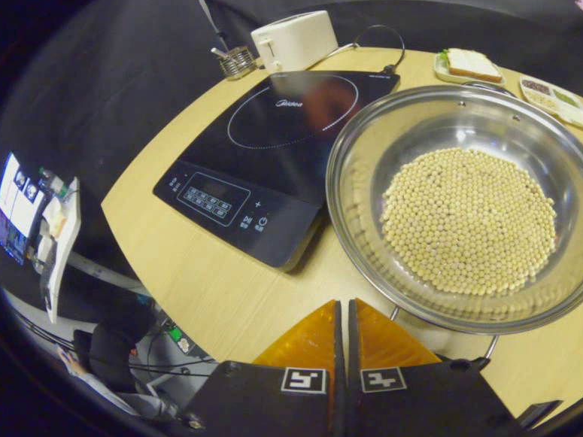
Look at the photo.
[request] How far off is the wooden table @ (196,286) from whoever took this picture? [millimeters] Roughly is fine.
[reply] 257 millimetres
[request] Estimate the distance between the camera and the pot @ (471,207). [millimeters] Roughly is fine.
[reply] 178 millimetres
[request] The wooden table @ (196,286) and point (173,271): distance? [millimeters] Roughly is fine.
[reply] 50 millimetres
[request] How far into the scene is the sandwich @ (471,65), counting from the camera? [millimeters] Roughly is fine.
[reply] 283 millimetres
